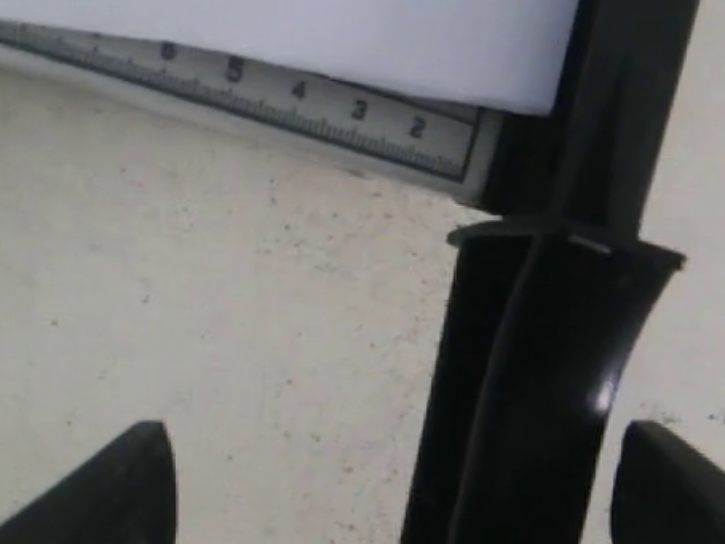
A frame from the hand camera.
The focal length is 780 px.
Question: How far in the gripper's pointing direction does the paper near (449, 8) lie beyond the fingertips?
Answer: 28 millimetres

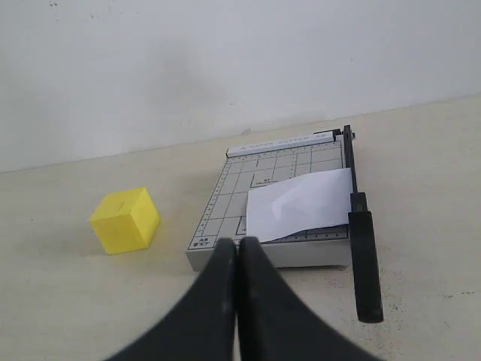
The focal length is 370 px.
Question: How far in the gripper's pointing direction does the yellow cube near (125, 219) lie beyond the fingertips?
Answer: 322 millimetres

